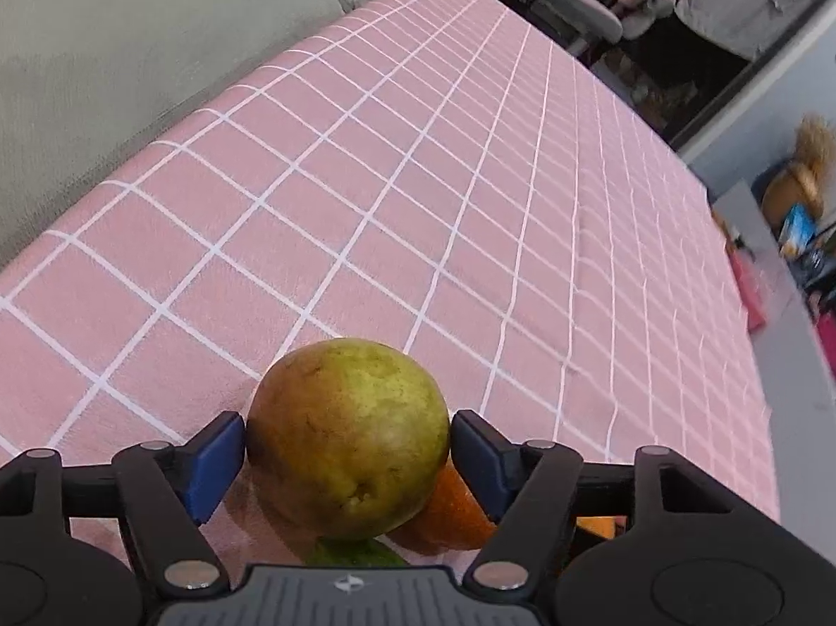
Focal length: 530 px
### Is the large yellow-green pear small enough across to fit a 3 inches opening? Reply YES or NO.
YES

